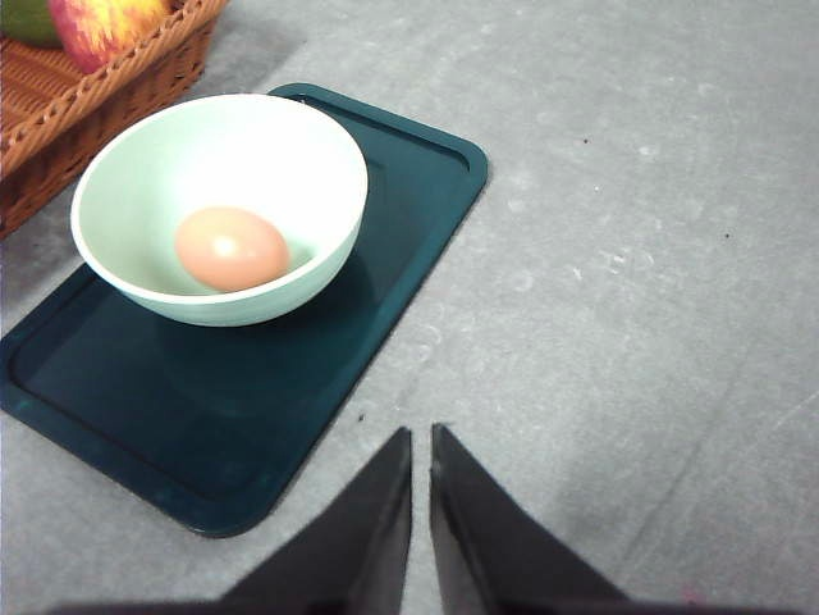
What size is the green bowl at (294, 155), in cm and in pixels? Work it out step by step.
Actual span ≈ 12.4 cm
Edge pixels: (71, 210), (362, 210)
Span in pixels = 362 - 71 = 291 px
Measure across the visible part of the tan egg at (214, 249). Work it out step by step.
Actual span ≈ 5.3 cm
Edge pixels: (175, 249), (288, 249)
Span in pixels = 288 - 175 = 113 px
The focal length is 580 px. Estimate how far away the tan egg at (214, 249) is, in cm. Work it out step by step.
Depth = focal length × actual span / span in pixels = 580 × 5.3 / 113 = 27.2 cm
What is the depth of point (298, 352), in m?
0.290
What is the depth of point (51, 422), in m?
0.264
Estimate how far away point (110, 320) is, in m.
0.298
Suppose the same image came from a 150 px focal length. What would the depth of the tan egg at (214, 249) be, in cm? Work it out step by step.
Depth = focal length × actual span / span in pixels = 150 × 5.3 / 113 = 7.0 cm
